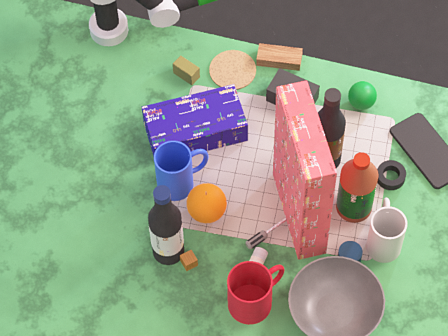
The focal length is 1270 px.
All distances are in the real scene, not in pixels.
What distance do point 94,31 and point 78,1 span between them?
1.23m

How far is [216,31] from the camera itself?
3725 millimetres

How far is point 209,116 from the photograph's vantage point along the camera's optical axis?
2.45 m

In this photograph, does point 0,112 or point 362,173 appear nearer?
point 362,173

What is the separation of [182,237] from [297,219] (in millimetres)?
216

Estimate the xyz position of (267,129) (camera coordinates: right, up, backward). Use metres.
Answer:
(0.086, 0.077, -2.508)

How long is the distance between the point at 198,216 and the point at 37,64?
0.50 m

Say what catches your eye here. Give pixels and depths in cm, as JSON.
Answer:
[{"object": "ball", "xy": [362, 95], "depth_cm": 248.2}]

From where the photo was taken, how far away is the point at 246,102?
2.54m

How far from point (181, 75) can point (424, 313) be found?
2.239 ft

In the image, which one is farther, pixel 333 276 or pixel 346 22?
pixel 346 22

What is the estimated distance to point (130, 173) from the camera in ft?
8.09

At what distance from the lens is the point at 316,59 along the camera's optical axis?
2589 millimetres

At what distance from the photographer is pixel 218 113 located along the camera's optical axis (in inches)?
96.69

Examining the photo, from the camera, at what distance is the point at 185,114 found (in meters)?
2.46

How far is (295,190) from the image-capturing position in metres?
2.23

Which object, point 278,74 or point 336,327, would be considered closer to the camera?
point 336,327

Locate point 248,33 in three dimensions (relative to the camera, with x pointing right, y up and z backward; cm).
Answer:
(7.1, 39.5, -371.9)
